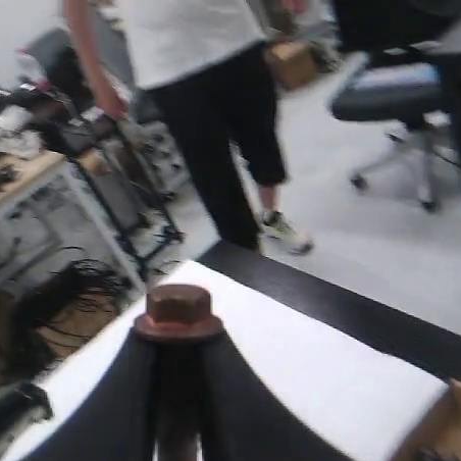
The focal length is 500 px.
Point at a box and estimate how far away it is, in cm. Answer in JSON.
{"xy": [290, 60], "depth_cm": 306.0}
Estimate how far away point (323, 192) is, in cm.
222.8
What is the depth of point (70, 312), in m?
2.042
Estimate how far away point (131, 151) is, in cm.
233.8
